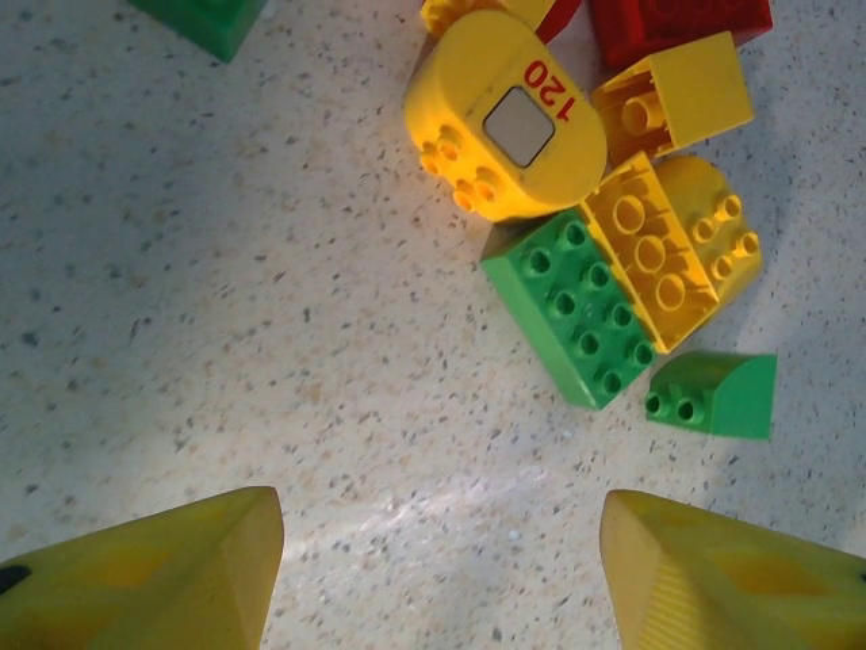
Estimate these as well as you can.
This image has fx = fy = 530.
If a push sent the yellow brick at pixel <684, 95> sliding toward the green brick at pixel <218, 26>, which direction would it head from the camera's viewpoint, right or left?
left
If the screen darkens row by row starting at the top, which of the yellow brick at pixel <684, 95> or the green lego at pixel <551, 276> goes dark first?
the yellow brick
If the gripper ignored the item closer to the image's bottom edge, which of the green brick at pixel <218, 26> or the green lego at pixel <551, 276> would it pick?
the green brick
Which side of the yellow brick at pixel <684, 95> needs a block so the green brick at pixel <218, 26> can't slide sideways into it, left or right, from the camera's view?
left
